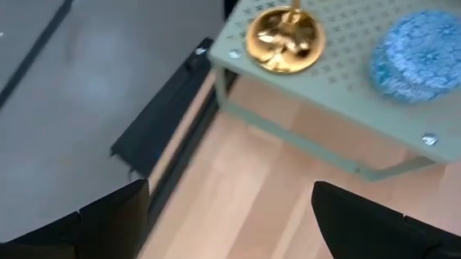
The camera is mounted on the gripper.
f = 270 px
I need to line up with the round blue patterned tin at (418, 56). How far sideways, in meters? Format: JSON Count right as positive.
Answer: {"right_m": 0.136}
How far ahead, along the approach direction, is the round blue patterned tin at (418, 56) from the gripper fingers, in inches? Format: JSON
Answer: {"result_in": 3.7}
